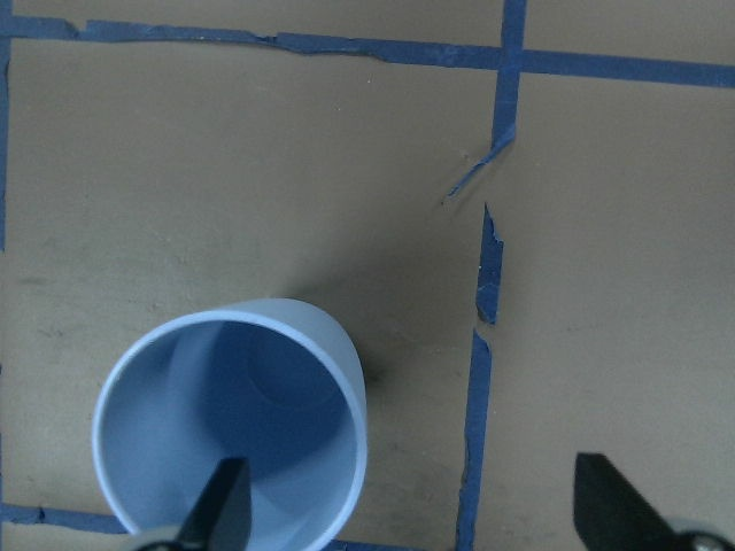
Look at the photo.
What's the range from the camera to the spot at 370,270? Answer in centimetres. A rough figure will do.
25 cm
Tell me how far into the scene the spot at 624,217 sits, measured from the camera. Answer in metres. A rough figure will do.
0.24 m
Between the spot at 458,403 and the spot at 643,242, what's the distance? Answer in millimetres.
112 mm
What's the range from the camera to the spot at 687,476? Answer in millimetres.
248 mm
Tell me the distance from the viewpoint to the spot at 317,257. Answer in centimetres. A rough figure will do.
25 cm
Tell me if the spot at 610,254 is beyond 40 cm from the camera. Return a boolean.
False
